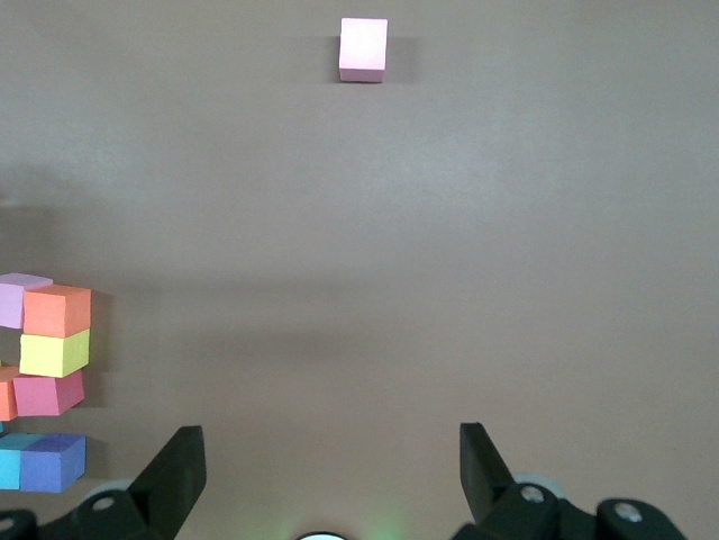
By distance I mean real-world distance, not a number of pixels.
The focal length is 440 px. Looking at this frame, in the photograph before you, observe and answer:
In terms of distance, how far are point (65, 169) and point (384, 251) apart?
49.2cm

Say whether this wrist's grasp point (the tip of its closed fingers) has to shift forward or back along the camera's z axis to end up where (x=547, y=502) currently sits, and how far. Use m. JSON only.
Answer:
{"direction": "back", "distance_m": 0.063}

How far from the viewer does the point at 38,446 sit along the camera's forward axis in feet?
2.164

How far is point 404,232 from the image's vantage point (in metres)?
0.646

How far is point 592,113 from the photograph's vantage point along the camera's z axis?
0.616 m

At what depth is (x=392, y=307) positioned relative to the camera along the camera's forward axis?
663mm

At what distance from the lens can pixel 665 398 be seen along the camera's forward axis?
67.3cm

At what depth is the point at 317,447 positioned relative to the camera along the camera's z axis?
0.698 m

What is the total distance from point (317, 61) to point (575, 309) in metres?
0.528

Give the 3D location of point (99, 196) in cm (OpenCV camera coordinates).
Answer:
(-39.5, -11.3, 64.7)

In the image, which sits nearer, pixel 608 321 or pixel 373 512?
pixel 608 321

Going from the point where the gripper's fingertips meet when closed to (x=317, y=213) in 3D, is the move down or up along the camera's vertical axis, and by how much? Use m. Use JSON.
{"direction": "up", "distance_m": 0.146}

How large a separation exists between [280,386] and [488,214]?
41.3 centimetres

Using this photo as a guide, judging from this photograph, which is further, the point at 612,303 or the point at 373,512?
the point at 373,512

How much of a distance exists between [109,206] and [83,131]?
114mm

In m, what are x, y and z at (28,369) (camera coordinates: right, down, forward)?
(-0.480, 0.141, 0.619)

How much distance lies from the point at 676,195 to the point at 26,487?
3.467ft

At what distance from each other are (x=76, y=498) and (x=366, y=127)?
76.5 cm

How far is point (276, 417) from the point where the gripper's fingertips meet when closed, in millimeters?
570

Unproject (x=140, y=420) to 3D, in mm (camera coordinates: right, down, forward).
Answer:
(-357, 240, 697)

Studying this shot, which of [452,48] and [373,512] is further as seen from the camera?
[373,512]

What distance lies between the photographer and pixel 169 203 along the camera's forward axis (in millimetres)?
647

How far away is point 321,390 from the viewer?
0.684m

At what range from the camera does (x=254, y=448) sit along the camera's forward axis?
70.0 centimetres

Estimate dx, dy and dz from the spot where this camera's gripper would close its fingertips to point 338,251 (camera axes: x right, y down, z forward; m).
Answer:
(-0.024, -0.090, 0.488)
